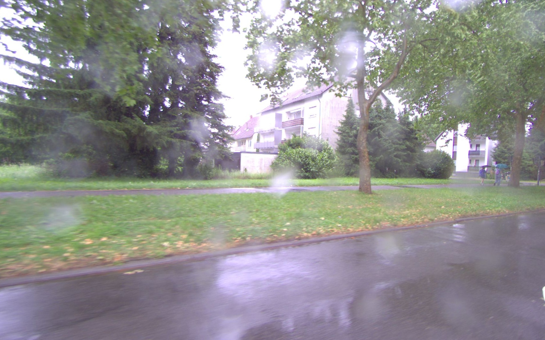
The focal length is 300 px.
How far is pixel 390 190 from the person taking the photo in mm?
14422

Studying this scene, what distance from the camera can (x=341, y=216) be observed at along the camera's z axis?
793cm

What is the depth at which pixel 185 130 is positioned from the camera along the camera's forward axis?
20896 millimetres

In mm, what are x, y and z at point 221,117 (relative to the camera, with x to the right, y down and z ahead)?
(-4116, -4004, 23768)

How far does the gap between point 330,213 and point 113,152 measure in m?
18.4

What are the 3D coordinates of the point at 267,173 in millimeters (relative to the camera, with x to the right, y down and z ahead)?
(-481, 343, 27751)

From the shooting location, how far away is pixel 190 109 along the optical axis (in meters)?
22.1

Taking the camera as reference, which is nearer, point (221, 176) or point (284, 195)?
point (284, 195)

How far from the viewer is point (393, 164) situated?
123 ft

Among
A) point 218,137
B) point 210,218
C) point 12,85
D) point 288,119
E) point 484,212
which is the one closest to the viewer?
point 210,218

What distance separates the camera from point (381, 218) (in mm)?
8057

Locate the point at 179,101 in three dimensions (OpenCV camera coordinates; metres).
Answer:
(-7.87, -5.62, 25.28)

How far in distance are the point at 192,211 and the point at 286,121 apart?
137 ft

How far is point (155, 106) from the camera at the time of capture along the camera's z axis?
2329cm

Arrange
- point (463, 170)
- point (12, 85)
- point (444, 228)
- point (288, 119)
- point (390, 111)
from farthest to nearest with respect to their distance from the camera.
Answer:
point (463, 170)
point (288, 119)
point (390, 111)
point (12, 85)
point (444, 228)

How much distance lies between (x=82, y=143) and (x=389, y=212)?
1846 centimetres

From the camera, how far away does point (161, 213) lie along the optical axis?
7.01m

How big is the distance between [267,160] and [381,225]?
25396 millimetres

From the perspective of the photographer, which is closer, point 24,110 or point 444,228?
point 444,228

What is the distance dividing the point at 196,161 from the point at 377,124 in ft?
75.2

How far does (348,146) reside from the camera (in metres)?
34.8

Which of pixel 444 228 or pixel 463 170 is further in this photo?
pixel 463 170

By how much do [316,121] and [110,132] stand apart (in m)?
27.7
